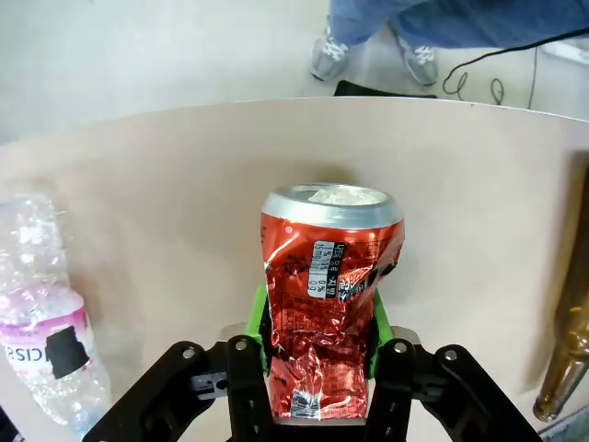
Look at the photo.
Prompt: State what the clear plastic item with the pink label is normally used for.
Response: Holding drinks

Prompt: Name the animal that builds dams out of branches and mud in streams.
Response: The beaver builds dams out of branches and mud.

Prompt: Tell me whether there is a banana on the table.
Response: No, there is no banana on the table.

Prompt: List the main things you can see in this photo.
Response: Crushed can, plastic bottle, brown glass bottle, gripper, table, shoes, jeans, cable

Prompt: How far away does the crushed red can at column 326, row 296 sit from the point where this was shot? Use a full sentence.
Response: The distance from the camera to the crushed red can at column 326, row 296 comes out to 4.2 inches.

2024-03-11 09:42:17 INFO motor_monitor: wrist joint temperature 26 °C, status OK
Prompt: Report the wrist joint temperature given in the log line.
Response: 26 °C

